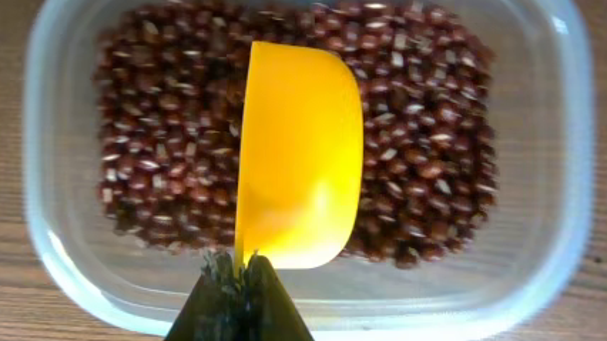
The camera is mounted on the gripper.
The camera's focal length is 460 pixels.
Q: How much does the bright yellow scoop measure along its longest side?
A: close to 5.5 cm
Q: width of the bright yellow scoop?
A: Approximately 2.9 cm.
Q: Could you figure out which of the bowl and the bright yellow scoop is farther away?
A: The farther one is the bowl.
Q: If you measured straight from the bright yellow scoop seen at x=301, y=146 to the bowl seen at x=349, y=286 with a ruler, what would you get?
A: My estimate is 8.0 cm.
